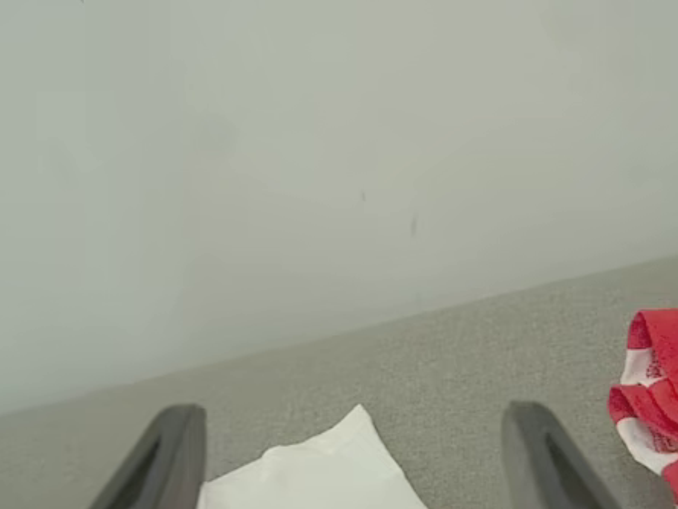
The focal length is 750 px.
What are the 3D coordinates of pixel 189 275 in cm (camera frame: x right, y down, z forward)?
(-13.0, 1.9, 66.4)

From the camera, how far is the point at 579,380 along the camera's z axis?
365 mm

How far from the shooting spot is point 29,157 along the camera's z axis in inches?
24.67

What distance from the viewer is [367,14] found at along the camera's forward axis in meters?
0.542

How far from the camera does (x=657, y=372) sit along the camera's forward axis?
0.286 m

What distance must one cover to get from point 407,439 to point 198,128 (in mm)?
329

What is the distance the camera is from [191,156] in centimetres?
61.0

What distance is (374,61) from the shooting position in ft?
1.829

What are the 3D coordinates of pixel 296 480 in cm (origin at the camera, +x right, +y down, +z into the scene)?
(-2.1, 11.1, 36.0)

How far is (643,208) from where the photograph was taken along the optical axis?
585 mm

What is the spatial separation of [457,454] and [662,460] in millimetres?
119

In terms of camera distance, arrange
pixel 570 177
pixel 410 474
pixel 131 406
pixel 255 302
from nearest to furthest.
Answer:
1. pixel 410 474
2. pixel 131 406
3. pixel 570 177
4. pixel 255 302

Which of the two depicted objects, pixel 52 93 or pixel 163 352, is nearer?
pixel 52 93

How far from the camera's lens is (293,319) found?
26.56 inches

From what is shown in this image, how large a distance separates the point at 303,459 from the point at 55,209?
378 mm

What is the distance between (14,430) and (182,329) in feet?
0.628

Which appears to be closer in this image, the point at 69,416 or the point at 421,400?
the point at 421,400

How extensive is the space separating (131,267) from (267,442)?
311 millimetres

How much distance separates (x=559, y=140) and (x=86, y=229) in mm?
396

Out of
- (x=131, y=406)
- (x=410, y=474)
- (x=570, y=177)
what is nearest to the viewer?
(x=410, y=474)

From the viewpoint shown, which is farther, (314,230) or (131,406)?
(314,230)

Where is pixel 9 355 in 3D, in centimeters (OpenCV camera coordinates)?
(-31.9, 9.9, 73.4)

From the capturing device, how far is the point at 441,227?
0.616m
